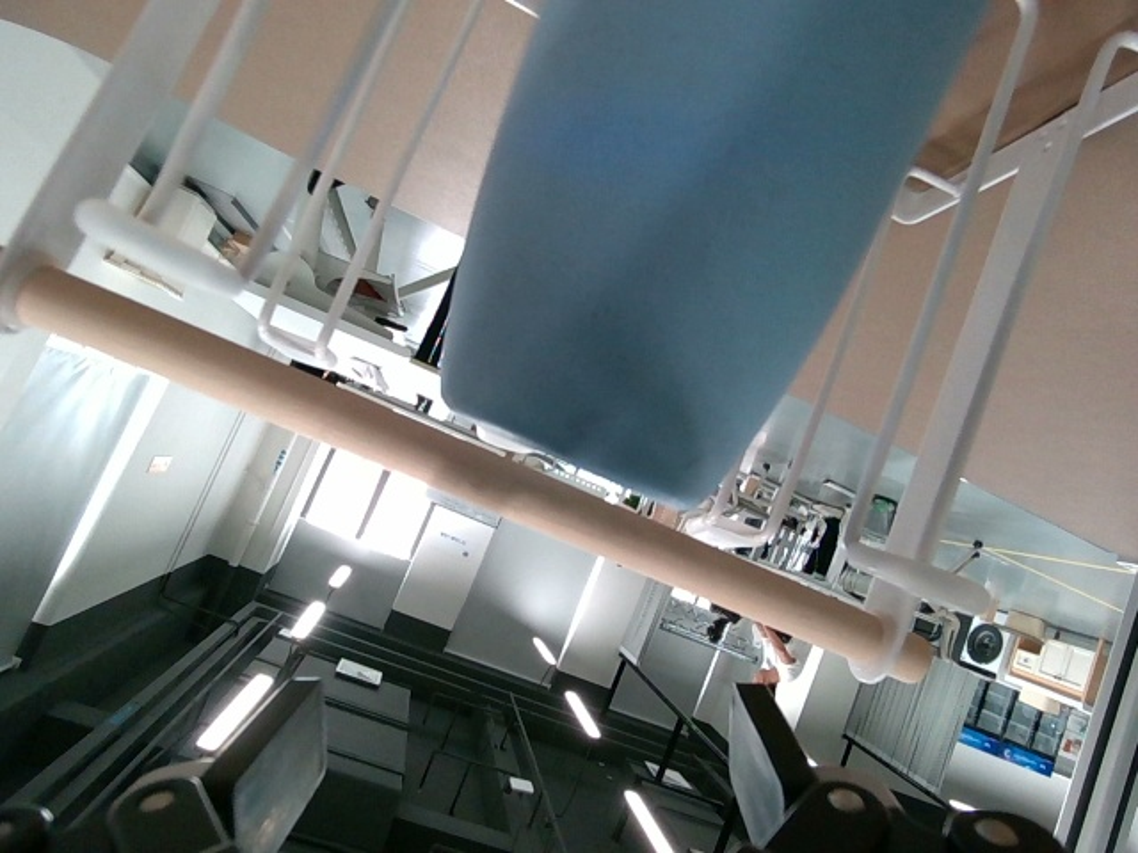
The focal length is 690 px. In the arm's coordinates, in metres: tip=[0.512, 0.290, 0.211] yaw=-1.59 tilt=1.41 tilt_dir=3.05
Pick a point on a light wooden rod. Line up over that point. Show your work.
Light wooden rod: pixel (463, 473)
Where the gripper would land: (595, 537)
Offset right in the image ≈ -0.034 m
Offset up in the image ≈ 0.010 m
Image right, in the arm's axes = (cos(yaw), sin(yaw)) = (cos(-1.59), sin(-1.59)) = (-0.019, -1.000)
Image up, in the arm's axes = (-sin(yaw), cos(yaw)) = (1.000, -0.019)
Move = offset right × image right + offset up × image up = -0.034 × (-0.019, -1.000) + 0.010 × (1.000, -0.019) = (0.011, 0.034) m
Goal = tip + move = (0.512, 0.290) + (0.011, 0.034) = (0.523, 0.324) m
Distance to move = √(0.011² + 0.034²) = 0.036 m
Lined up before the move (within 0.02 m)? 0.036 ≥ 0.02, so no
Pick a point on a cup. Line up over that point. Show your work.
Cup: pixel (701, 215)
Where the gripper would land: (595, 537)
Offset right in the image ≈ -0.006 m (measured parallel to the ground, though from here the point appears right of the landing spot)
Offset up in the image ≈ 0.068 m
Image right, in the arm's axes = (cos(yaw), sin(yaw)) = (cos(-1.59), sin(-1.59)) = (-0.019, -1.000)
Image up, in the arm's axes = (-sin(yaw), cos(yaw)) = (1.000, -0.019)
Move = offset right × image right + offset up × image up = -0.006 × (-0.019, -1.000) + 0.068 × (1.000, -0.019) = (0.068, 0.005) m
Goal = tip + move = (0.512, 0.290) + (0.068, 0.005) = (0.580, 0.295) m
Distance to move = √(0.068² + 0.005²) = 0.068 m
Lined up before the move (within 0.02 m)? 0.068 ≥ 0.02, so no
